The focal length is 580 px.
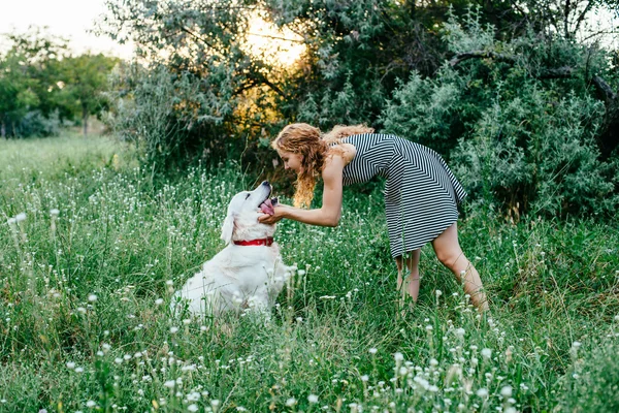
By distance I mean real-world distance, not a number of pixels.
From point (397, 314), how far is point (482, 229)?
6.66 feet

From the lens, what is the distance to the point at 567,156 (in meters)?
6.57

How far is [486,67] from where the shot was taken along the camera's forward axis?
24.7 ft

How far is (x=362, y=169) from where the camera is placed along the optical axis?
406cm

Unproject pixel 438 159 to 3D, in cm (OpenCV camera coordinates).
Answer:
(96, -35, 433)

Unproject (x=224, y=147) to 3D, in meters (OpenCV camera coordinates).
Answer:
(-1.31, -0.92, 9.01)

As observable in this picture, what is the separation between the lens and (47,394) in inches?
122

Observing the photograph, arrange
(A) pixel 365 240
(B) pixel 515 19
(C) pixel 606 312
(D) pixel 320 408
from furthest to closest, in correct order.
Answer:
(B) pixel 515 19 > (A) pixel 365 240 > (C) pixel 606 312 > (D) pixel 320 408

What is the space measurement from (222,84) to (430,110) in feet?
9.79

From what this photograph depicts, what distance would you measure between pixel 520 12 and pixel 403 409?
7.02 metres

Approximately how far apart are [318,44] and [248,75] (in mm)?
1281

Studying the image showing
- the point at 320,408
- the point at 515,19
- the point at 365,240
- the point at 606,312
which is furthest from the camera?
the point at 515,19

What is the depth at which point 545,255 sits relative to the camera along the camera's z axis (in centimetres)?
495

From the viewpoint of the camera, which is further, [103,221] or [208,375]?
[103,221]

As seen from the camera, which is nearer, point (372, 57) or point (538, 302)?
point (538, 302)

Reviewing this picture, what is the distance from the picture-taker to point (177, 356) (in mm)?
3389

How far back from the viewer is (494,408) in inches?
105

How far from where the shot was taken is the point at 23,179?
8.44 meters

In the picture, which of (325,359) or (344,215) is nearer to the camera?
(325,359)

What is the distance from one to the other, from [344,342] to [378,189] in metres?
4.57

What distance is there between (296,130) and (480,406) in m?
2.15

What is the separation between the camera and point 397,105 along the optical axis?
25.1ft

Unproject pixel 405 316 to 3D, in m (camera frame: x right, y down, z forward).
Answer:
(0.65, 0.74, 3.94)
